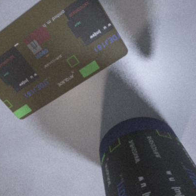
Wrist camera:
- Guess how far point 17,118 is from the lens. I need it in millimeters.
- That's 167 millimeters.
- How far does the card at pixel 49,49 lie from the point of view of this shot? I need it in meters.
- Its depth is about 0.146 meters.
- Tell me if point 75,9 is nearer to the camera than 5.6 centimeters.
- no
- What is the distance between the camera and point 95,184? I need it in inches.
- Around 8.0 inches.
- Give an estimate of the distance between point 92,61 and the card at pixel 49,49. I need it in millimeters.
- Somewhere around 28 millimeters.
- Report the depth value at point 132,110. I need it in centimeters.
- It's 17.3 centimeters away.
